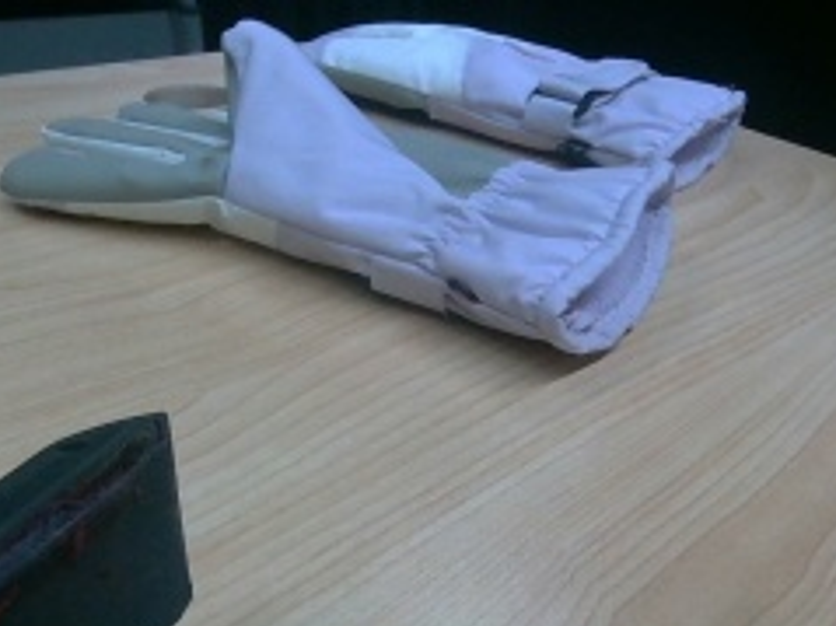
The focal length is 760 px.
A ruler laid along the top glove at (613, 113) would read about 23 centimetres.
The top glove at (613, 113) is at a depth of 35 centimetres.
